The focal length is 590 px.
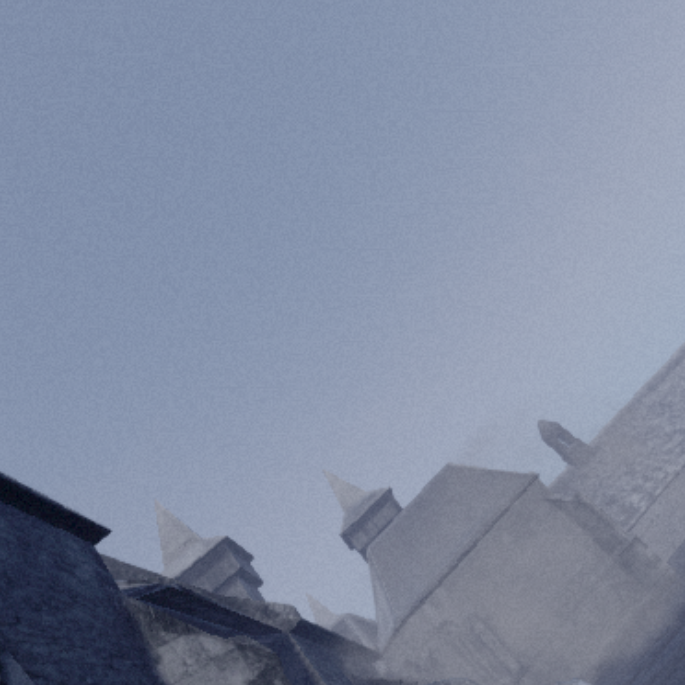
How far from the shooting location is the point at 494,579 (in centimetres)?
2879

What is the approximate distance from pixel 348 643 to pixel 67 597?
15457mm

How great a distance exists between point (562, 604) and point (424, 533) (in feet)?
26.1

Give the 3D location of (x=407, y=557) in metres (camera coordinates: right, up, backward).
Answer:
(3.75, -11.51, -32.12)

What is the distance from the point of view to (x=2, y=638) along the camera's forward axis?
4.83 metres

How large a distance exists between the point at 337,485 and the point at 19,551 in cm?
3769

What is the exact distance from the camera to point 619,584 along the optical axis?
26.8m

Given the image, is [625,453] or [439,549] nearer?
[439,549]

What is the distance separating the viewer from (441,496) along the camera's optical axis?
110 feet

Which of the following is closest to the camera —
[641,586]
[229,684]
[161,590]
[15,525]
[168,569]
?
[15,525]

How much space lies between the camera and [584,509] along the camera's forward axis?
2792cm

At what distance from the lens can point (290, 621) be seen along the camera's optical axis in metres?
14.5

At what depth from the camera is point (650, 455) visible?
137 feet

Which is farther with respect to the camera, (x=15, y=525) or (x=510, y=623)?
(x=510, y=623)

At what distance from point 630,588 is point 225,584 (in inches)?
734

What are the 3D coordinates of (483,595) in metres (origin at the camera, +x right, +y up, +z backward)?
(7.03, -12.27, -28.68)

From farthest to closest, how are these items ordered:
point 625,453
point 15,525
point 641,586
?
point 625,453
point 641,586
point 15,525

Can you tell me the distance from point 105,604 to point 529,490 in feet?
86.4

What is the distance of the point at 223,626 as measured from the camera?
1273cm

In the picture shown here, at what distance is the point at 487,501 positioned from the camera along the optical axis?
101 ft

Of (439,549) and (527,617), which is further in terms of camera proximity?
(439,549)

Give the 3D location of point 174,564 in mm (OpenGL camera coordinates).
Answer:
(-7731, -10433, -29326)

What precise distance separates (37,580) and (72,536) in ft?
5.62
